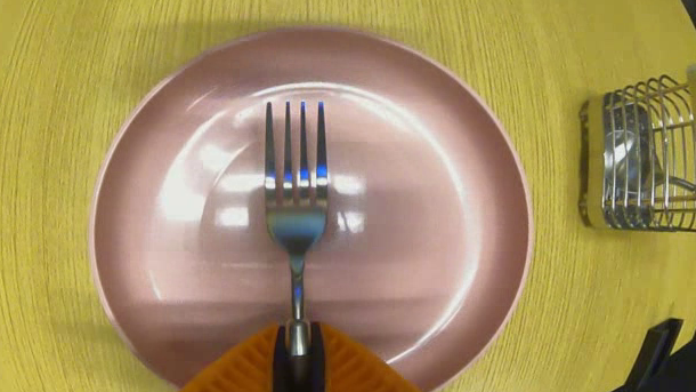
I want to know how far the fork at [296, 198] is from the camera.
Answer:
6 in.
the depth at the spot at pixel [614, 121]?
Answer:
7 in.
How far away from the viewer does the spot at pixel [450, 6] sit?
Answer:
8 in.
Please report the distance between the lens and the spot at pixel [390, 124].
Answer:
7 in.
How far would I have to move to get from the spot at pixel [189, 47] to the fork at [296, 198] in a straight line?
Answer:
4 in.
